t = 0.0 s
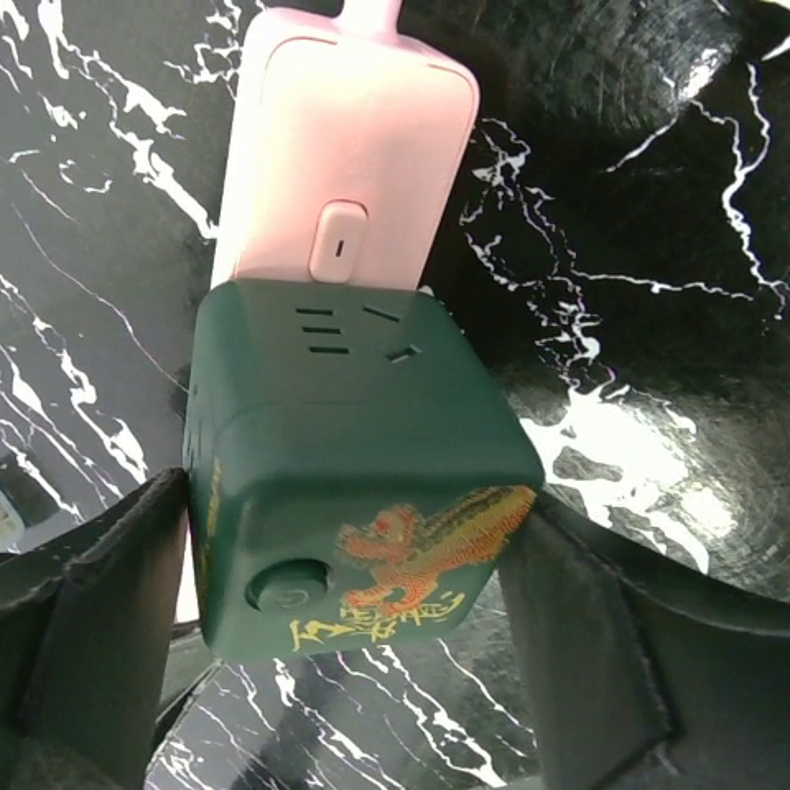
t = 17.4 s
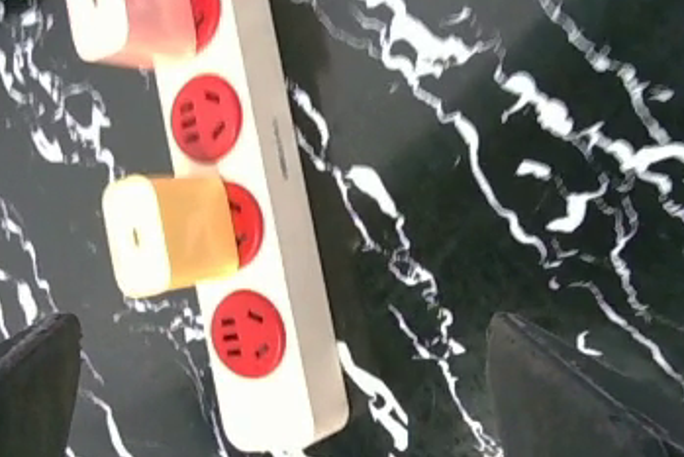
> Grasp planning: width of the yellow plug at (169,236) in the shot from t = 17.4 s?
5.0 cm
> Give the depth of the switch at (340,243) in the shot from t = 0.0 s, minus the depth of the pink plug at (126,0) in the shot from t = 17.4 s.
-14.8 cm
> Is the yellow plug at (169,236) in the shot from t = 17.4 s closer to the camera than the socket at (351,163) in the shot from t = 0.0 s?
nope
